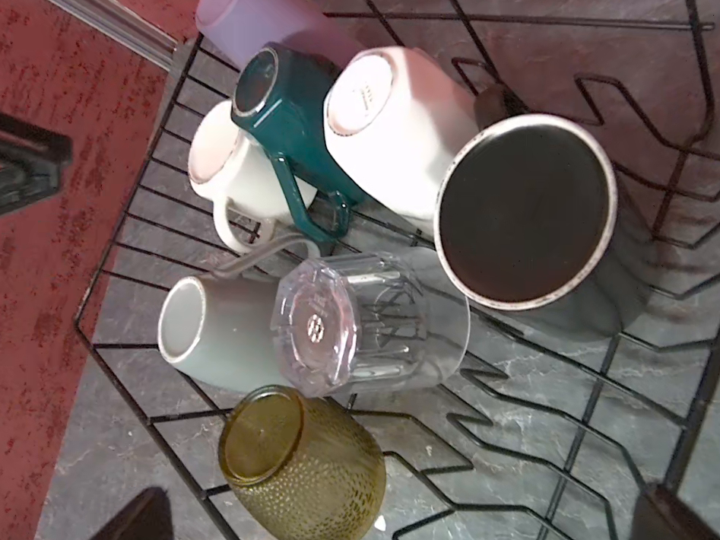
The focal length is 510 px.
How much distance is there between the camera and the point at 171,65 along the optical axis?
0.825 metres

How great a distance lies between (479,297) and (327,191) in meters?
0.189

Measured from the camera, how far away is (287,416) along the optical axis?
0.270 meters

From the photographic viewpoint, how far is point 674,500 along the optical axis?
0.082m

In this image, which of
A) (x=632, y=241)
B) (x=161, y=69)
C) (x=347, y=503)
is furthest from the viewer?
(x=161, y=69)

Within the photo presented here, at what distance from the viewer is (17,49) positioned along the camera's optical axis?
686 mm

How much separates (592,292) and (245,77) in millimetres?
255

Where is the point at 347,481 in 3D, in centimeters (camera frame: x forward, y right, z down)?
(27.8, -0.6, 10.2)

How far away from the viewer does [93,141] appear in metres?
0.765

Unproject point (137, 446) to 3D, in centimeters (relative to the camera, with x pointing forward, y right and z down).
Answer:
(57.9, -23.3, 17.2)

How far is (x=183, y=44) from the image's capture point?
2.632ft

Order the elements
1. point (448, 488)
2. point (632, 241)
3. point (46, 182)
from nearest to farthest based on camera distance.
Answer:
1. point (632, 241)
2. point (46, 182)
3. point (448, 488)

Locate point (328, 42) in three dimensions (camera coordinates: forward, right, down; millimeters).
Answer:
(396, -24, -169)

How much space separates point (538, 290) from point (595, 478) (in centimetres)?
14.3

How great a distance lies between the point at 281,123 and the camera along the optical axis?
1.059 feet

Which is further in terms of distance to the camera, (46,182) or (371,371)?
(371,371)

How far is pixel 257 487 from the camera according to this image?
0.254 m

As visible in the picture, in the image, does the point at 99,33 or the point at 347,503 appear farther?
the point at 99,33

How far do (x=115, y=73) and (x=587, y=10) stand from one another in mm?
696

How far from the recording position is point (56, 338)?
745mm

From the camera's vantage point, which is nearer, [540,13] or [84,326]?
[540,13]

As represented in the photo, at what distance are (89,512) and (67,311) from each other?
26.8cm

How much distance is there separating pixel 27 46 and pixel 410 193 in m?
0.675
